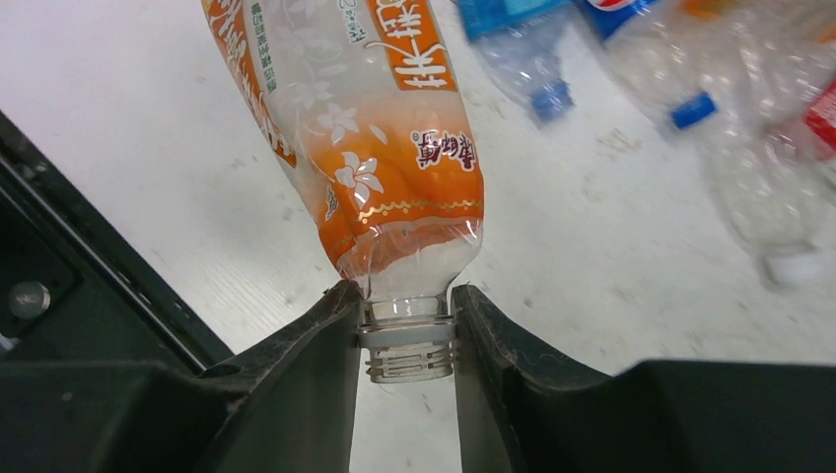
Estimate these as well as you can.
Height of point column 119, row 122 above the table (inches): 0
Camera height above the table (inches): 14
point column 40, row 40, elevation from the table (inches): 0
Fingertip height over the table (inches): 8
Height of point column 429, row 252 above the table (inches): 9
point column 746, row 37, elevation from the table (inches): 2
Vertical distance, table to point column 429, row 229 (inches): 9
